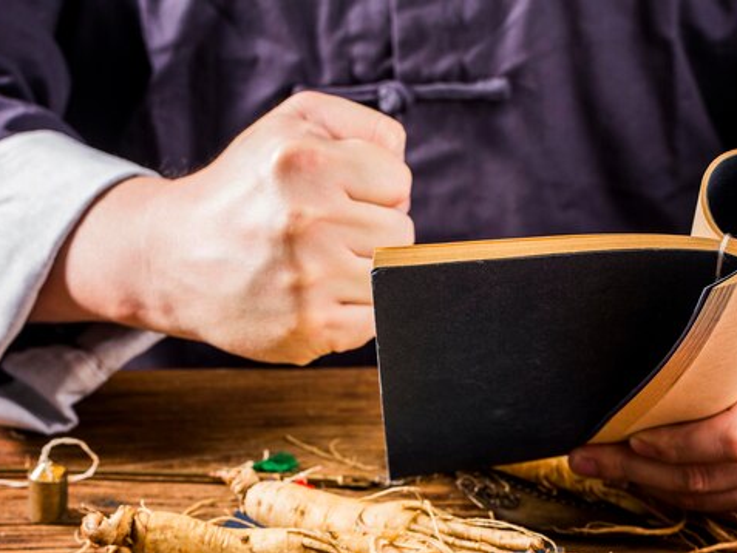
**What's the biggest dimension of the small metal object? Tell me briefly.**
About 0.025 m.

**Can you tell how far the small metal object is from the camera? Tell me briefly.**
I'd estimate 0.632 m.

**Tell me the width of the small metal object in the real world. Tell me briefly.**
0.014 m or so.

